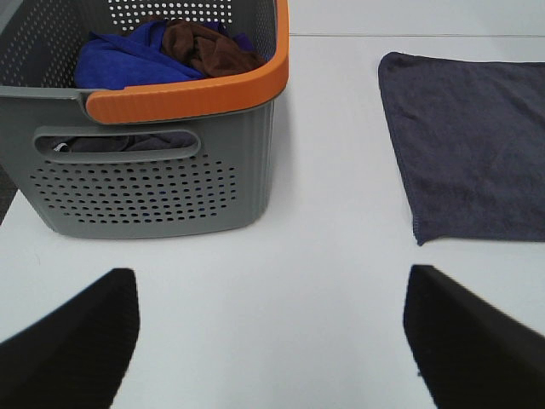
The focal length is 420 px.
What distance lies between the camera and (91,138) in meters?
0.444

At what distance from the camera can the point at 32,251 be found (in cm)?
41.9

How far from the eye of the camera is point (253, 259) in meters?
0.419

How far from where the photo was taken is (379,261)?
420mm

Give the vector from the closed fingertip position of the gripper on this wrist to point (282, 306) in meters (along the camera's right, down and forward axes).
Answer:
(0.010, 0.079, 0.266)

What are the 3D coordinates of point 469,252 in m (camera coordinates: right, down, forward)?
(0.201, 0.067, 0.428)

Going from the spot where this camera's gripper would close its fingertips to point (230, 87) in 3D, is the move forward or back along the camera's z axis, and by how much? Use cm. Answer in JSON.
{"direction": "forward", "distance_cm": 16.6}

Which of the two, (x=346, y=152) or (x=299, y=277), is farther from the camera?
(x=346, y=152)

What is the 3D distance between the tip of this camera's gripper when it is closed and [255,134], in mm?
230

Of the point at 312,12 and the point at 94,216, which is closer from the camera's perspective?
the point at 94,216

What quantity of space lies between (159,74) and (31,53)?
134 millimetres

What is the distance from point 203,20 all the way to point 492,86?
43.0cm

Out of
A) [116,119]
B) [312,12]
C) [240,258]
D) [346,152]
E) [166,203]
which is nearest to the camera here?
[116,119]

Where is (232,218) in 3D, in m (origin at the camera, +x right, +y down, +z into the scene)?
(-0.039, 0.033, 0.420)

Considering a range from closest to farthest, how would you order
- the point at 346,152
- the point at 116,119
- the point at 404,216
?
the point at 116,119, the point at 404,216, the point at 346,152

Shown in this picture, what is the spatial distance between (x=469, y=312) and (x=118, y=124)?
264mm

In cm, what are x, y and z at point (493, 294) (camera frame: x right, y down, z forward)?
(20.9, 10.2, 39.9)

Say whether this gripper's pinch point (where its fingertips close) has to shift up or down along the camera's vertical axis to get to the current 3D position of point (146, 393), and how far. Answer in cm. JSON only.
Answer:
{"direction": "down", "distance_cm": 13.3}

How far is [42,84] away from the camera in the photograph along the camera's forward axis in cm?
46.5

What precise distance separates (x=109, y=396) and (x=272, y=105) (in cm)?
26.4

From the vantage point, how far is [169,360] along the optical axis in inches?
13.91

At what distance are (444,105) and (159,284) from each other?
0.440 meters

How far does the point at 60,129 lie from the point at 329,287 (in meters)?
0.266

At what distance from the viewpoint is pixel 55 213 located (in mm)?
392

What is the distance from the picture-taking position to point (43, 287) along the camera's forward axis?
0.395 meters

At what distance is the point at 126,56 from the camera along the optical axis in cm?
52.6
